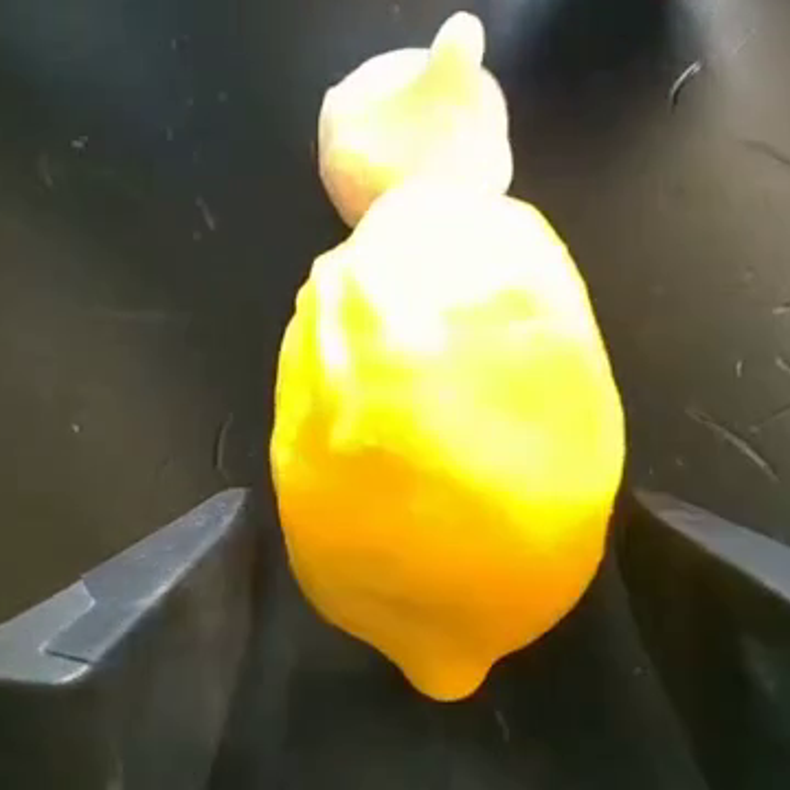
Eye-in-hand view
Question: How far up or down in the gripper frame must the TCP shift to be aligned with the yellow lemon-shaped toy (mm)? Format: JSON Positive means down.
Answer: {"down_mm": -17}

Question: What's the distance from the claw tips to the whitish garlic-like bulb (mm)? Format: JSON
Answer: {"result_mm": 67}

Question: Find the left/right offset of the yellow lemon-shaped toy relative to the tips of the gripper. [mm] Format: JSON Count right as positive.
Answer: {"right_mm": -3}

